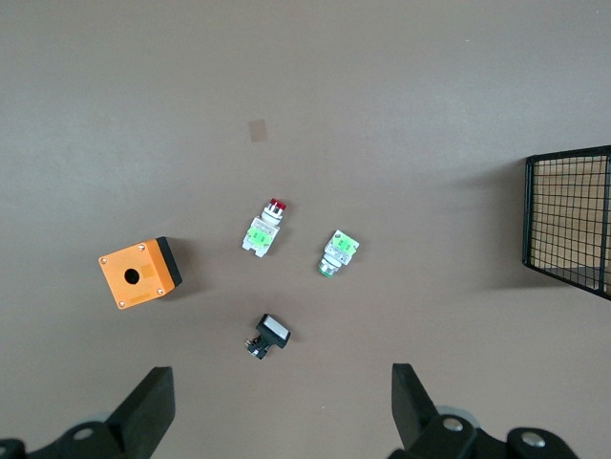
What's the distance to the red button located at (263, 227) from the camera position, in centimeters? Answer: About 52.2 cm
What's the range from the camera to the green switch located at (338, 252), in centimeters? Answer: About 52.2 cm
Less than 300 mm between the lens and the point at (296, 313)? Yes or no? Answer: No
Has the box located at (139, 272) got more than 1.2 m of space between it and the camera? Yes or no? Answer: No
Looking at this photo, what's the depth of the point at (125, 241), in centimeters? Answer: About 56.1 cm
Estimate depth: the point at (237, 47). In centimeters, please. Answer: About 51.4 cm
